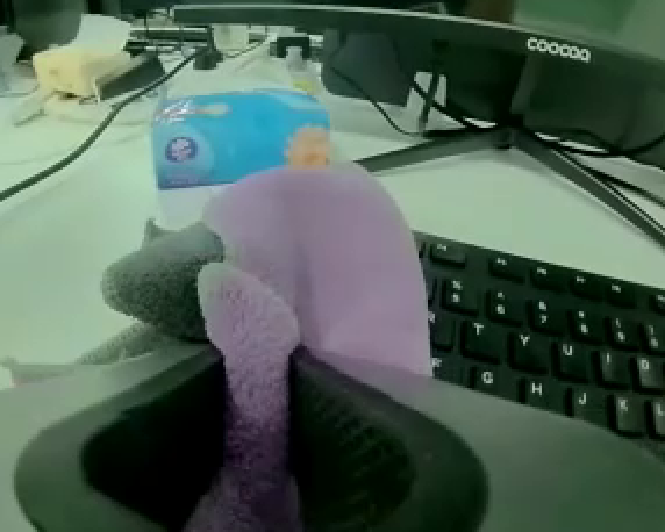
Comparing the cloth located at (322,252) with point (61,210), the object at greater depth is point (61,210).
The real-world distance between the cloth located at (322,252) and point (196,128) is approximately 172 millimetres.
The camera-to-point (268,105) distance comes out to 248 millimetres.
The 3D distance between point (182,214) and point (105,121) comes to 151 millimetres.
